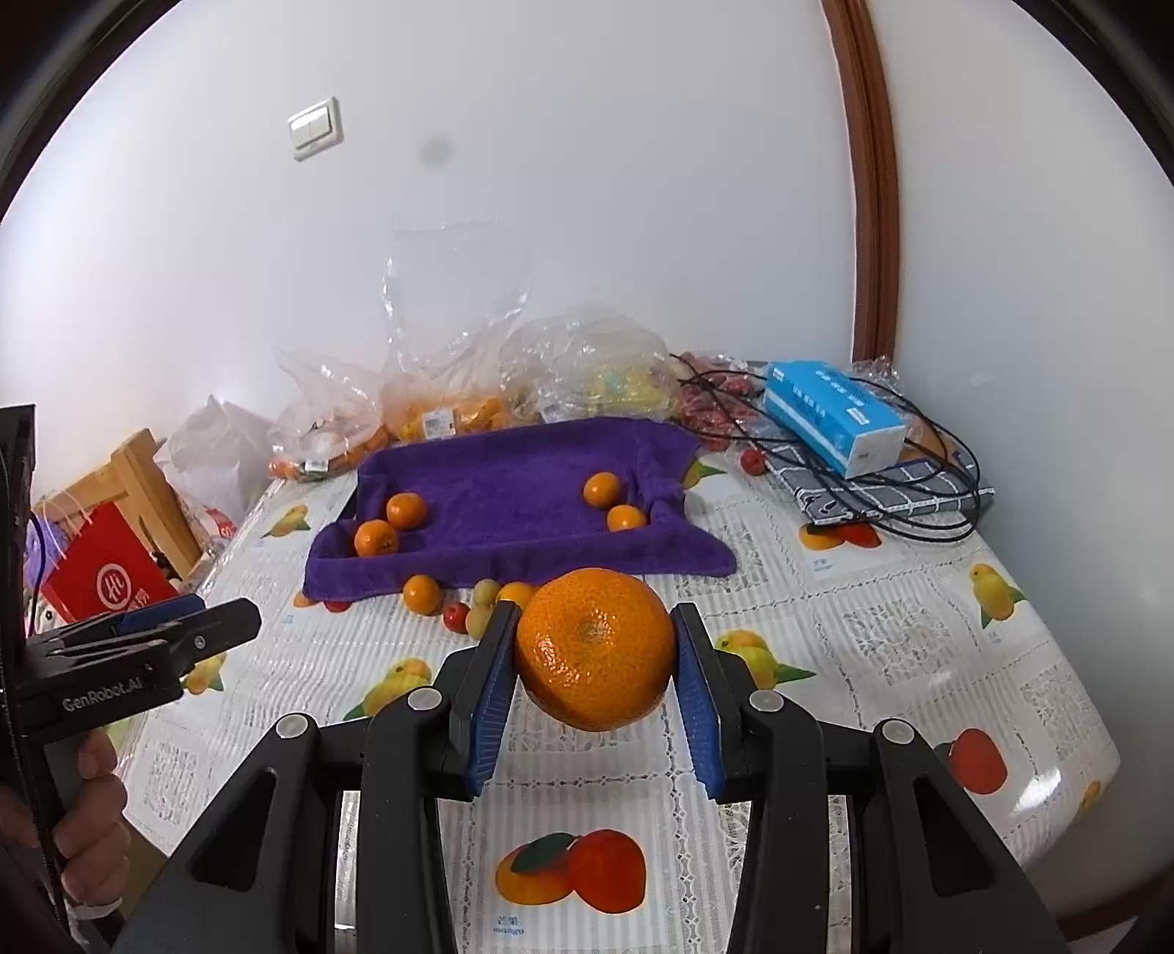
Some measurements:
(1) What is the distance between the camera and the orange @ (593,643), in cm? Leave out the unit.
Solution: 9.8
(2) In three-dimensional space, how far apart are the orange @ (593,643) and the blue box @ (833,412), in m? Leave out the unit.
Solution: 0.397
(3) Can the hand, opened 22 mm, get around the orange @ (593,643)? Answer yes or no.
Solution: No.
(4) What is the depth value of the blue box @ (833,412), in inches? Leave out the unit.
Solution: 15.6
